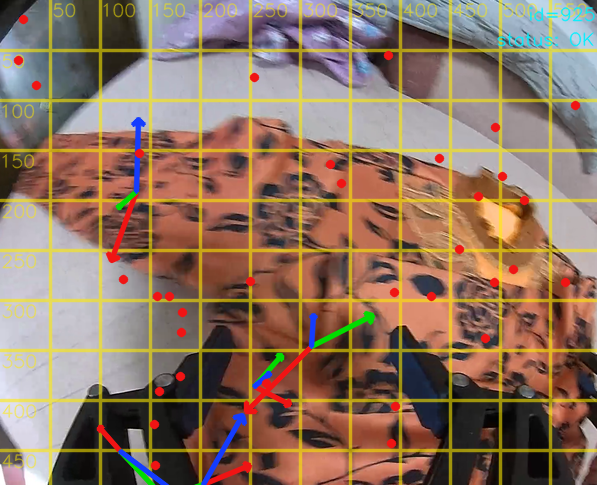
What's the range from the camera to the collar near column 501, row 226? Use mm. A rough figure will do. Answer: 214 millimeters.
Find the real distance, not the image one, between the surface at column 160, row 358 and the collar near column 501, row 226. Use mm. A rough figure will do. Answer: 334 millimeters.
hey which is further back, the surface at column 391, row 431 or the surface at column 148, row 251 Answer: The surface at column 148, row 251.
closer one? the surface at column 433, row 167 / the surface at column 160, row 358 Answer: The surface at column 160, row 358.
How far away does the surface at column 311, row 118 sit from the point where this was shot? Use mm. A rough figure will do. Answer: 274 millimeters.
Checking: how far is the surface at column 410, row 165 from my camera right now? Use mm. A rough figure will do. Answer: 234 millimeters.
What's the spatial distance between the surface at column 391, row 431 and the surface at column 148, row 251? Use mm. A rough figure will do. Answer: 206 millimeters.
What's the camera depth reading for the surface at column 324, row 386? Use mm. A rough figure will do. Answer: 136 millimeters.
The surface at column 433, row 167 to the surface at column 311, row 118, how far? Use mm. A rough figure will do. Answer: 148 millimeters.
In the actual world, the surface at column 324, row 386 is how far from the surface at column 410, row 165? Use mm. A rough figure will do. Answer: 216 millimeters.
